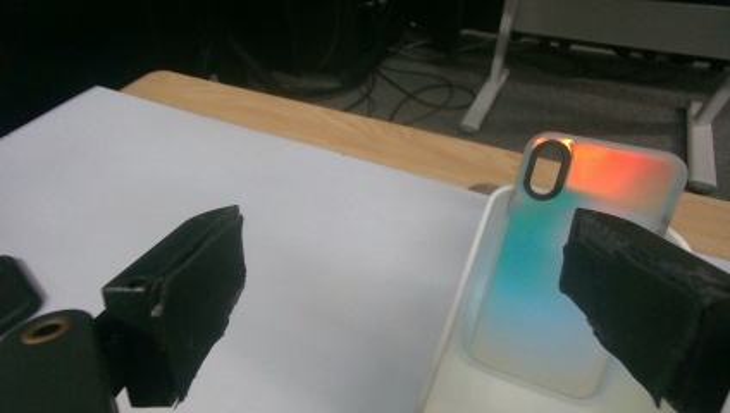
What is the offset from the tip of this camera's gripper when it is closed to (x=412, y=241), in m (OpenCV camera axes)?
(0.031, 0.021, 0.198)

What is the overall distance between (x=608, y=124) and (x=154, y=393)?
1693mm

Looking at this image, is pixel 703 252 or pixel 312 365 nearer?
pixel 312 365

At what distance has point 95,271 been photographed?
1.003 feet

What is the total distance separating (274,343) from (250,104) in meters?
0.35

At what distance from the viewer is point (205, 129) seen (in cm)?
43.4

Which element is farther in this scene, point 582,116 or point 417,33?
point 417,33

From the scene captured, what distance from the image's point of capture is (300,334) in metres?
0.26

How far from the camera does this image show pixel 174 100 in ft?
1.68

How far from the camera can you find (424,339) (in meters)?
0.25

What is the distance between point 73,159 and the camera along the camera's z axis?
0.41m

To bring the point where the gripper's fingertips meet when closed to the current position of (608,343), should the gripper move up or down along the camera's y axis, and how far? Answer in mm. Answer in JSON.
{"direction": "down", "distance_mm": 21}

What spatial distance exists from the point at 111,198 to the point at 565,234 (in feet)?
1.29

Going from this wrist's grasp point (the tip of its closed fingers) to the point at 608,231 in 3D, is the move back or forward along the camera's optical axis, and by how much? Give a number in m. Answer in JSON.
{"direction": "back", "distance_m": 0.033}

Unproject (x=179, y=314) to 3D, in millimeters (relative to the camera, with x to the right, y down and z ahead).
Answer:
(-33, 19, 66)

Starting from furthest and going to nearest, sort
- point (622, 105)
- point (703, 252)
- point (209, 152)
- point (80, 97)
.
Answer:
1. point (622, 105)
2. point (80, 97)
3. point (209, 152)
4. point (703, 252)

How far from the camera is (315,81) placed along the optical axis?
1.64 m

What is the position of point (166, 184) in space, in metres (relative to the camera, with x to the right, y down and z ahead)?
(-0.198, -0.021, 0.373)

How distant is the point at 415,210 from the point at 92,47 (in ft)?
3.97

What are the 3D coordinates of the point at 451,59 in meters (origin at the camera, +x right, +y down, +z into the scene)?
(0.427, -0.709, 1.797)

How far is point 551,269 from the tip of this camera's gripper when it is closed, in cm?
13.9

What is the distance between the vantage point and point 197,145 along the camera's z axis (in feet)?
1.36

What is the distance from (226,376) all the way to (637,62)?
6.919ft

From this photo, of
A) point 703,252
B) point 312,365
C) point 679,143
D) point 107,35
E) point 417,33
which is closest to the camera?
point 312,365

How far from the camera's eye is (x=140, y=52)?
1.23 m

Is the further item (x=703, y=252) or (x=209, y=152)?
(x=209, y=152)

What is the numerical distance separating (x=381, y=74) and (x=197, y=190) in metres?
1.52
